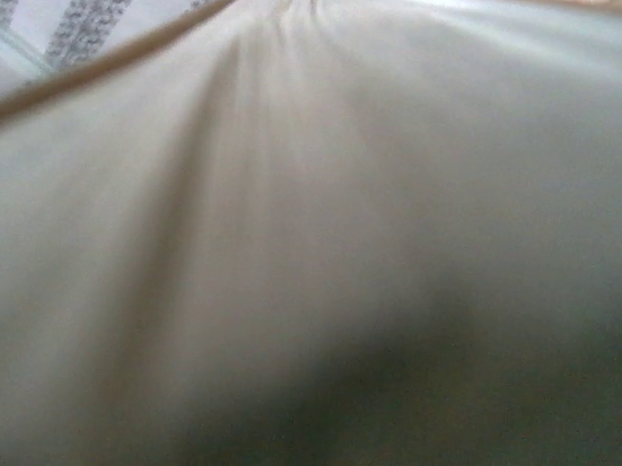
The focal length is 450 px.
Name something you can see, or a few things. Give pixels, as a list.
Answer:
- book (305, 190)

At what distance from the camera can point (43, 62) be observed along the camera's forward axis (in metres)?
0.824

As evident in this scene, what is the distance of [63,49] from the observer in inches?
31.35

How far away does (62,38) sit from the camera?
30.58 inches

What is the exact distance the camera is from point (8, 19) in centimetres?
77.6

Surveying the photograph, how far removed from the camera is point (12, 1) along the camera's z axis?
0.741 meters

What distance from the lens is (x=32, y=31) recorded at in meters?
0.782

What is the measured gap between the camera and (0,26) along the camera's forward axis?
0.784m
